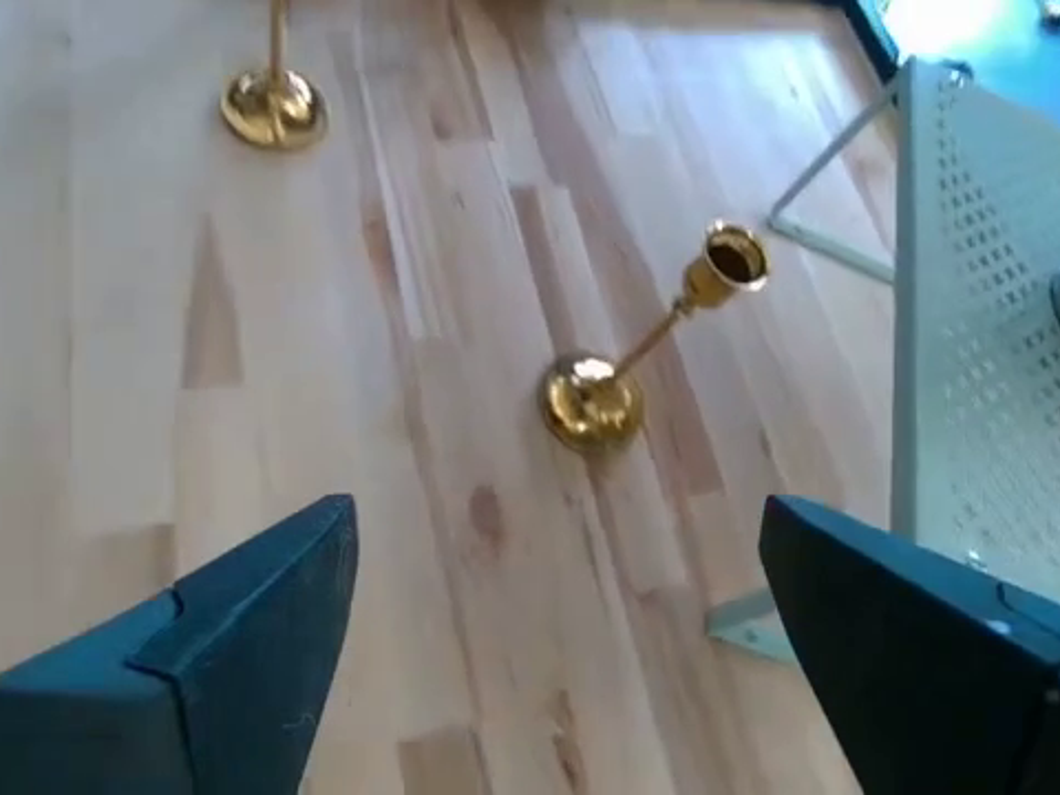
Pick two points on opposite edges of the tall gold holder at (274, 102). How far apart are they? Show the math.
True size ≈ 5.2 cm
Opposite edges: (221, 98), (295, 71)
Apparent size = √((295 − 221)² + (98 − 71)²) = 79 px
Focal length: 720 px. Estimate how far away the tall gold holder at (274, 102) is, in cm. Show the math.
Distance from the camera = focal length × true size / apparent size = 720 × 5.2 / 79 = 47.4 cm
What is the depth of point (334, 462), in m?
0.38
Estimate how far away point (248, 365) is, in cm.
38.8
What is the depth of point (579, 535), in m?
0.40
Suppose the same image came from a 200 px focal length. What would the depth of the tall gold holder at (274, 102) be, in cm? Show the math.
Distance from the camera = focal length × true size / apparent size = 200 × 5.2 / 79 = 13.2 cm
